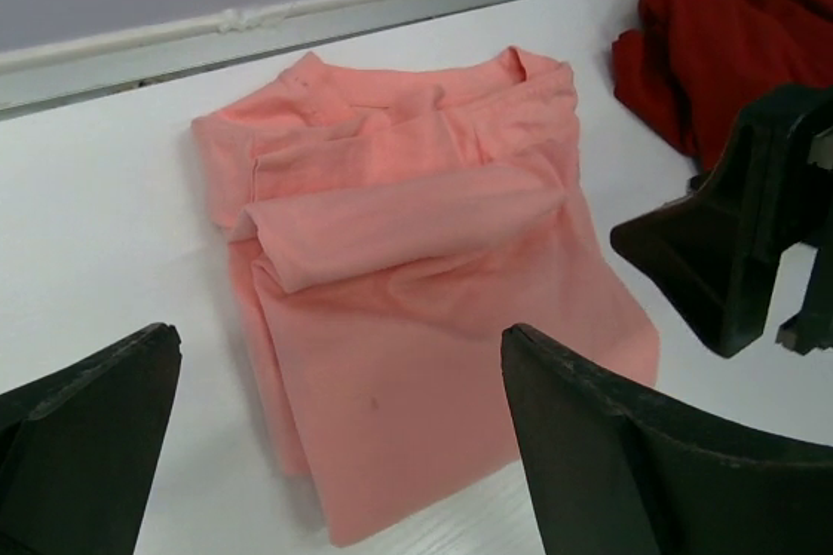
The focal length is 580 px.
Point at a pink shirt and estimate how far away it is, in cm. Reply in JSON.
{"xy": [404, 214], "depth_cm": 30.5}
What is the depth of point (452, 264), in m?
0.321
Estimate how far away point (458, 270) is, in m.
0.329
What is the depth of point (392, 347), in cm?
30.1
